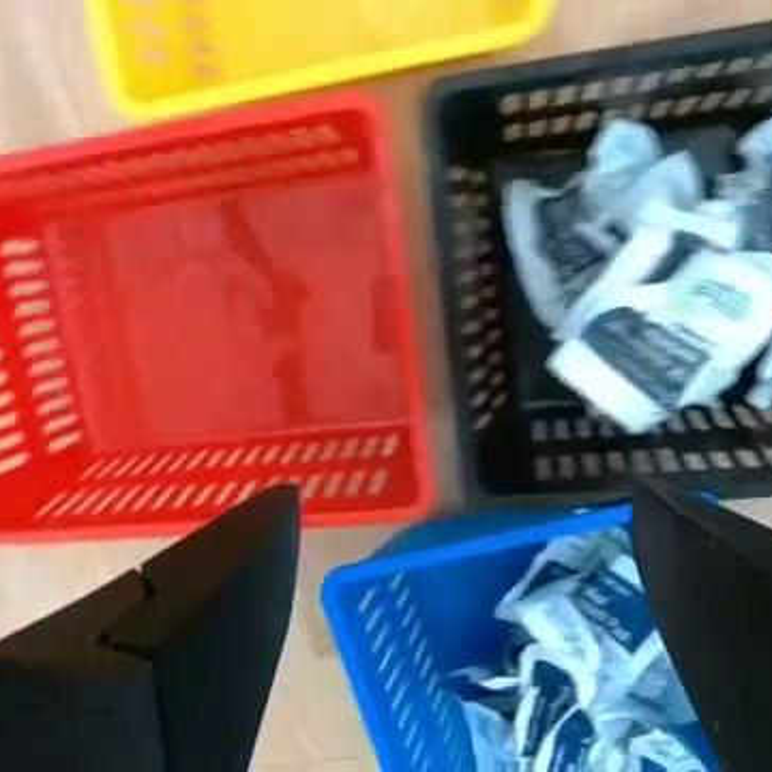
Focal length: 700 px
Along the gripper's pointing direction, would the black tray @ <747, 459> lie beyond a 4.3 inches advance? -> no
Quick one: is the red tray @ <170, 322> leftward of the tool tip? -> yes
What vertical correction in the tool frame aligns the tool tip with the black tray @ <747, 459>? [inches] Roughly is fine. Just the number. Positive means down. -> 1
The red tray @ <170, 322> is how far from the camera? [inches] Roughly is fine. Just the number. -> 10
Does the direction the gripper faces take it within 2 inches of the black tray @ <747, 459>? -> no
